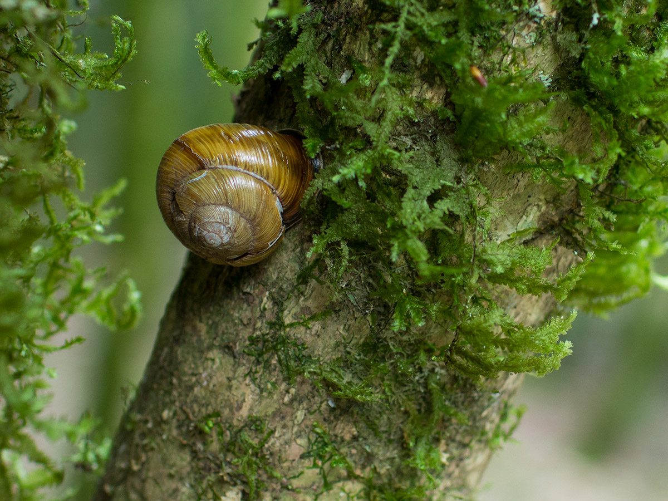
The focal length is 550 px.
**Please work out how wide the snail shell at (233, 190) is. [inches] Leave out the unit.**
1.4

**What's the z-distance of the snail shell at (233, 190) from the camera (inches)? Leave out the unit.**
4.7

